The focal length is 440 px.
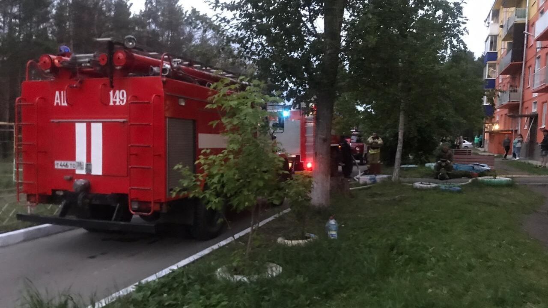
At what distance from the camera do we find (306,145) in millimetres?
12664

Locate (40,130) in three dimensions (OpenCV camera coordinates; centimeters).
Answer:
(-359, -36, 679)

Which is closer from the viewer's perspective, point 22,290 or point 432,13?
point 22,290

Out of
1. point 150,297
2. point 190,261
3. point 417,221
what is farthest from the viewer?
point 417,221

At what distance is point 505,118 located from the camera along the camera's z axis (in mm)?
38375

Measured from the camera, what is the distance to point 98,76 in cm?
693

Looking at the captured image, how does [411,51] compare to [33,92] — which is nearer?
[33,92]

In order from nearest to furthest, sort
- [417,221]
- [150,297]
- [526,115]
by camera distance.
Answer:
[150,297] → [417,221] → [526,115]

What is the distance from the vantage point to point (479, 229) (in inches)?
267

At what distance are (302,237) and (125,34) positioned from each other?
18.9m

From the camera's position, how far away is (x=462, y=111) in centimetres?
1628

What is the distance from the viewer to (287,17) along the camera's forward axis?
776cm

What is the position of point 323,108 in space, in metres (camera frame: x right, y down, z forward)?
(0.97, -0.90, 8.62)

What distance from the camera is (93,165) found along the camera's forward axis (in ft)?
21.4

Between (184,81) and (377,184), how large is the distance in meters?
7.35

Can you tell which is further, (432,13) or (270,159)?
(432,13)

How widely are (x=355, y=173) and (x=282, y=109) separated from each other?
1028 cm

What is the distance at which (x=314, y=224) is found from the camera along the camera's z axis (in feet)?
26.0

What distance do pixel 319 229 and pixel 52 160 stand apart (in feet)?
14.4

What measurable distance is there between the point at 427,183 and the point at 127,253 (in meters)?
8.28

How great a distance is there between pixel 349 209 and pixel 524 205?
3594mm

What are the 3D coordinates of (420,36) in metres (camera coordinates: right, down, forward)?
(2.73, -2.19, 8.23)

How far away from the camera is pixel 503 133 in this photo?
119ft
